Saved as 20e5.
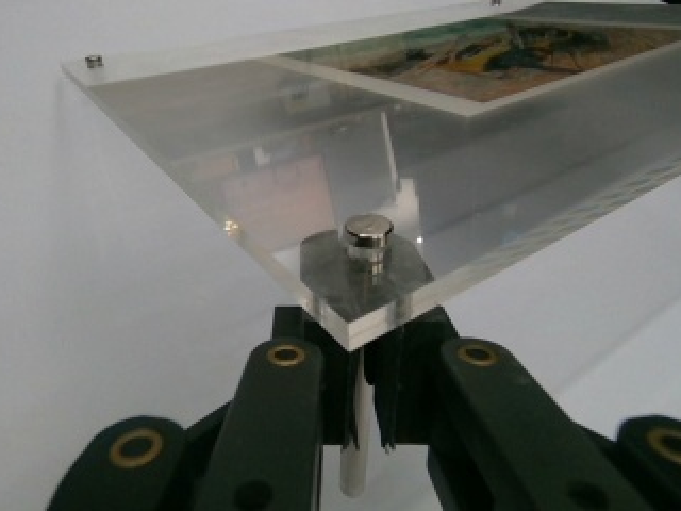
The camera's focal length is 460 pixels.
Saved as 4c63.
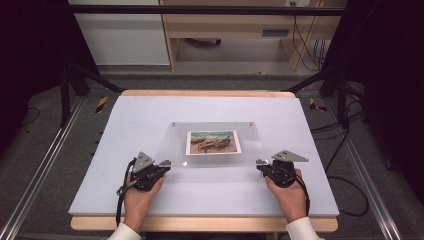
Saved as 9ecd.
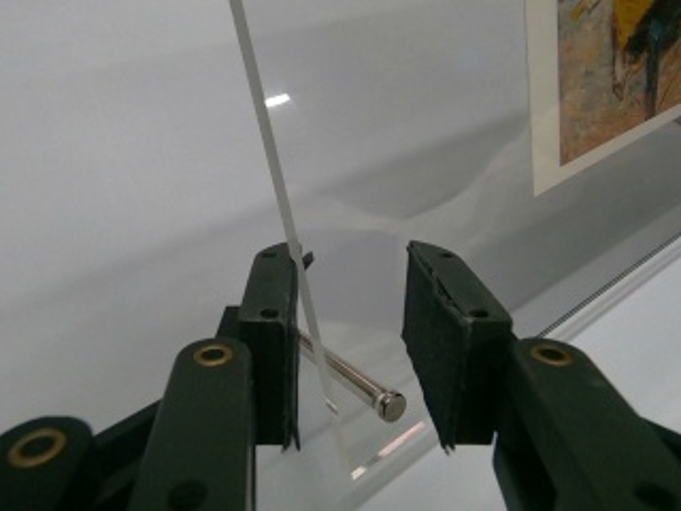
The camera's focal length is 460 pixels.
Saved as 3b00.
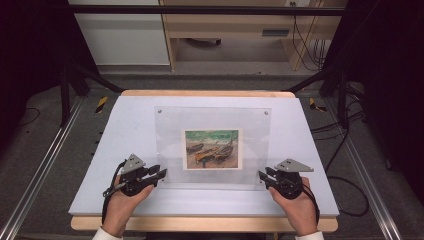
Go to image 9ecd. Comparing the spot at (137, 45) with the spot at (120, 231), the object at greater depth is the spot at (137, 45).
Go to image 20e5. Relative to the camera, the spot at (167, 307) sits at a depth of 6.0 inches.
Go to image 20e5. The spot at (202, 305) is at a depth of 6.1 inches.
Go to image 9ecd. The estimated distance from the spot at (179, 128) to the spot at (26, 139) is 2.7 inches.
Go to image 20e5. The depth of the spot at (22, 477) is 4.4 inches.
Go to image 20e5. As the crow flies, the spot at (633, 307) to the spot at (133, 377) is 7.4 inches.
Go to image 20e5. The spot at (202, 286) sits 6.3 inches from the camera.
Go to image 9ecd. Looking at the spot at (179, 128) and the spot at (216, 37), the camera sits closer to the spot at (179, 128).
